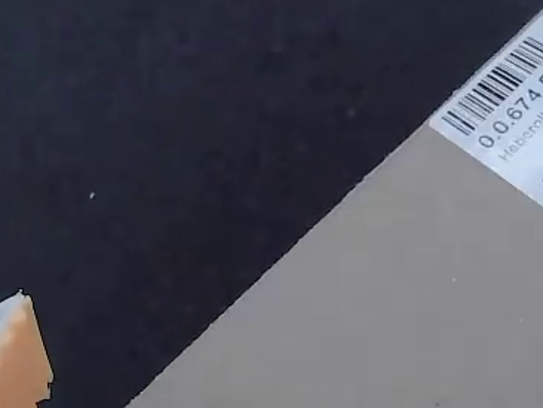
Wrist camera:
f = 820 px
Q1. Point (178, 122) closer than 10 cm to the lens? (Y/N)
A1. N.

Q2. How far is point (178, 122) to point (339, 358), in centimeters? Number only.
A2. 13.2

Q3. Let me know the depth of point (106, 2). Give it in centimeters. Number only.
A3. 27.4

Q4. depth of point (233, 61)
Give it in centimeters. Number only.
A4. 26.1

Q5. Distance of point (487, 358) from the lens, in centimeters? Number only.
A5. 13.8

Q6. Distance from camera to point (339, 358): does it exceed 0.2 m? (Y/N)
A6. N.

